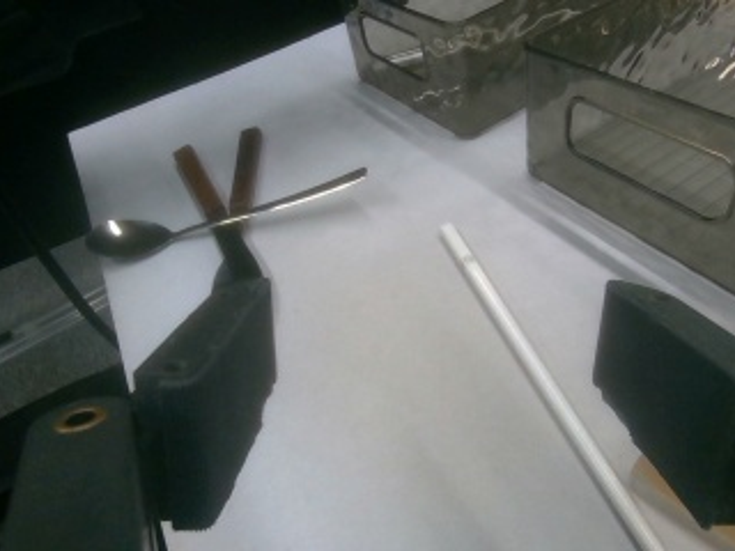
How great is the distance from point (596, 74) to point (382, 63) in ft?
0.654

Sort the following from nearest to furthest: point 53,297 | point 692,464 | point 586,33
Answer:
point 692,464 < point 586,33 < point 53,297

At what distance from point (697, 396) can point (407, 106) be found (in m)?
0.334

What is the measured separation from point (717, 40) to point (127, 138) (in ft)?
1.488

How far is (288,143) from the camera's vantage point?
0.375 metres

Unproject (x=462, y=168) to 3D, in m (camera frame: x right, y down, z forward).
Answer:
(0.060, -0.067, 0.309)

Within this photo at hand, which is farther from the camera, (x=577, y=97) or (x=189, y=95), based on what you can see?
(x=189, y=95)

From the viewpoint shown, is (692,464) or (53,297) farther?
(53,297)

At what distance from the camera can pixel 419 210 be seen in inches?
11.45

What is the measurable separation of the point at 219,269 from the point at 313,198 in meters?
0.075

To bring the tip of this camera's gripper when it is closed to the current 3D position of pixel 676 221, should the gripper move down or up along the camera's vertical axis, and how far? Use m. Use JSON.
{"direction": "up", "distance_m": 0.030}

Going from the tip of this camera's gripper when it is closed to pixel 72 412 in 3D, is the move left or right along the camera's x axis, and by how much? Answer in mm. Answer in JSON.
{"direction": "left", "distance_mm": 52}

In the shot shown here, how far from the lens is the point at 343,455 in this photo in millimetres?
198

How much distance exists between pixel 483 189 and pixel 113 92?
3.663 feet

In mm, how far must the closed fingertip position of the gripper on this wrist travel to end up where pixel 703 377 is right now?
55

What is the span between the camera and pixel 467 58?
0.958 feet

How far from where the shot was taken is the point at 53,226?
135.1cm

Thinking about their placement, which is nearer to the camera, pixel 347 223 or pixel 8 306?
pixel 347 223

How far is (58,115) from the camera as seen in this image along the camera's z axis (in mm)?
1155

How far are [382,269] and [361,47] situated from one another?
0.215 m

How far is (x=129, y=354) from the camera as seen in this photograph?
26.2 centimetres

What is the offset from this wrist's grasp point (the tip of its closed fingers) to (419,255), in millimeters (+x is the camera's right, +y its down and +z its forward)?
(14, -17, 154)

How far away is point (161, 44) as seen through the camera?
1.082m

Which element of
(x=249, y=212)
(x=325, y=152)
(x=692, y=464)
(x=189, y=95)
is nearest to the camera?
(x=692, y=464)

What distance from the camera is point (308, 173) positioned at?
0.342 metres

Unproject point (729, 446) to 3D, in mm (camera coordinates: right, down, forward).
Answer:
(50, 24, 66)

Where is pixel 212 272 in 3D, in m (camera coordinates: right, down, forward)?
(-0.089, -0.002, 0.294)
